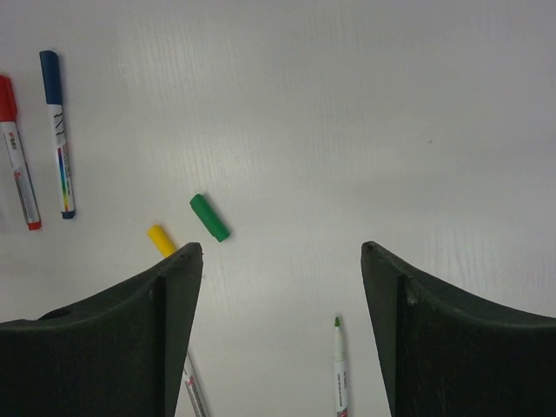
The camera sees the green-tipped pen at (339,366) at a depth of 10.8 inches.
From the viewpoint of this photo, point (254,321) is 11.4 inches away.
Between point (116,203) and point (174,43), the more distant from the lens is point (116,203).
